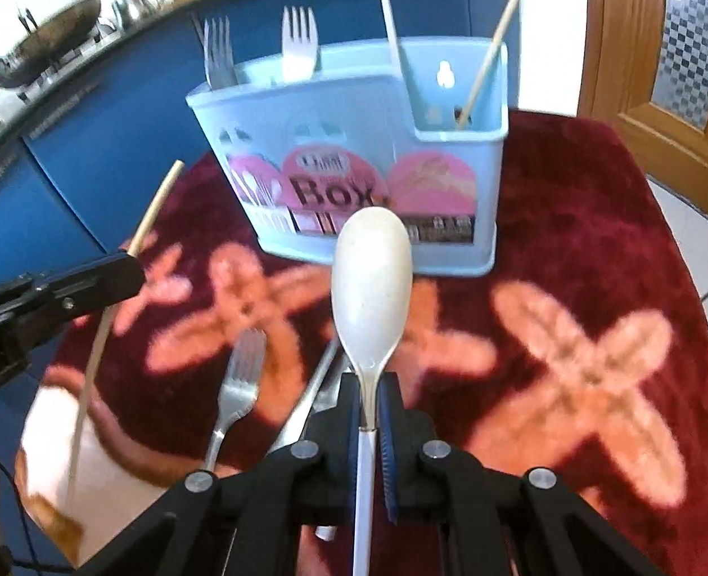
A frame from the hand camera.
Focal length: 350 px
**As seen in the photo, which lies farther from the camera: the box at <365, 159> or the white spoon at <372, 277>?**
the box

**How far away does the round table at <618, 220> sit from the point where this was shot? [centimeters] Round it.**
23cm

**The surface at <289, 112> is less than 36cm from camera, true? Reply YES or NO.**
YES

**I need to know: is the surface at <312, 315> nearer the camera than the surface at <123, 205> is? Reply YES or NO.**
YES

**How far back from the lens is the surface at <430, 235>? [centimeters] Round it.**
21cm

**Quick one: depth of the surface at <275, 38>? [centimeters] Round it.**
57cm

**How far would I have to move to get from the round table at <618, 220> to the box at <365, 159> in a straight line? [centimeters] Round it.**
23cm

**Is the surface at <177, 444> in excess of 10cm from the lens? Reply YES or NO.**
YES

